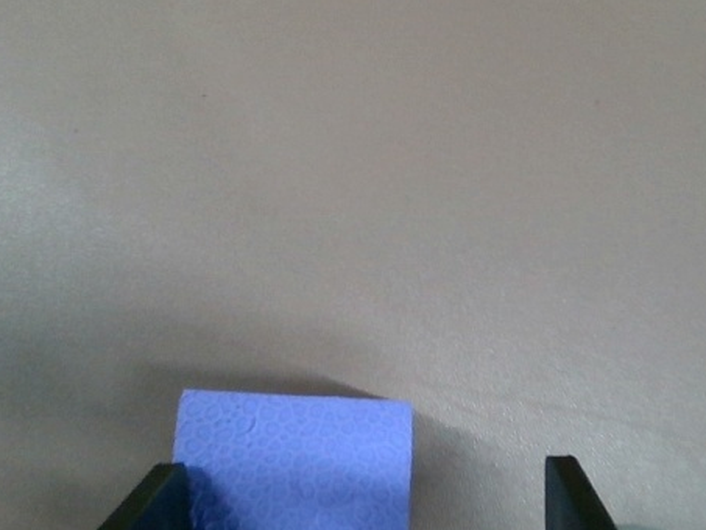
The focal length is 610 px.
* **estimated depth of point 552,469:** 5.5 inches
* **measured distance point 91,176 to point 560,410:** 7.5 inches
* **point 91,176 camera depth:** 8.9 inches
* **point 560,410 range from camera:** 8.5 inches
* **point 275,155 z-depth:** 9.0 inches
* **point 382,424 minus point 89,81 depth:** -3.0 inches
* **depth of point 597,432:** 8.4 inches
